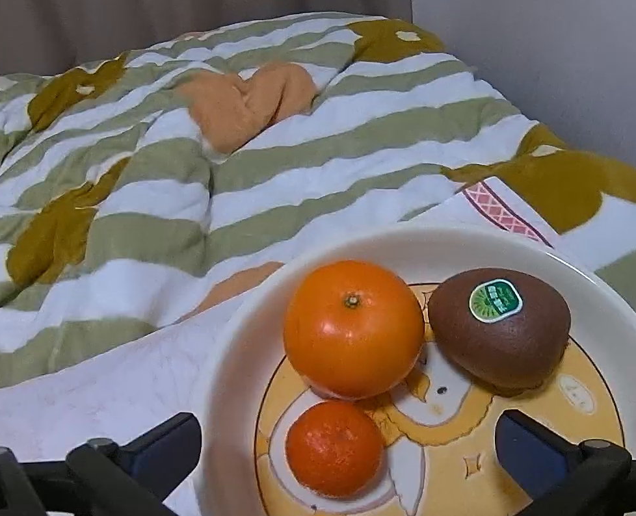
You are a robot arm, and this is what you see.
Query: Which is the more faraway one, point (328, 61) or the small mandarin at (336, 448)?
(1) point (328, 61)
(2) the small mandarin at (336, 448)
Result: (1) point (328, 61)
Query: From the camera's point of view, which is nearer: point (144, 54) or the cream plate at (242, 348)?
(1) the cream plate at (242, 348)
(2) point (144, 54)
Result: (1) the cream plate at (242, 348)
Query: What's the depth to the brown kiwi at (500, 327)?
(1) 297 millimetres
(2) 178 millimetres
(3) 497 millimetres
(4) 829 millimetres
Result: (2) 178 millimetres
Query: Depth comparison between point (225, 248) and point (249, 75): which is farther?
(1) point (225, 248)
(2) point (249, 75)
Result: (2) point (249, 75)
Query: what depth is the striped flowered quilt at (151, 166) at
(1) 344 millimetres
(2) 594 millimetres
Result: (2) 594 millimetres
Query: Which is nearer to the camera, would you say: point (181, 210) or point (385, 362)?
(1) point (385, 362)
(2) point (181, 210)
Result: (1) point (385, 362)
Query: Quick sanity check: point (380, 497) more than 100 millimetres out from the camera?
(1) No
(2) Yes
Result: (2) Yes
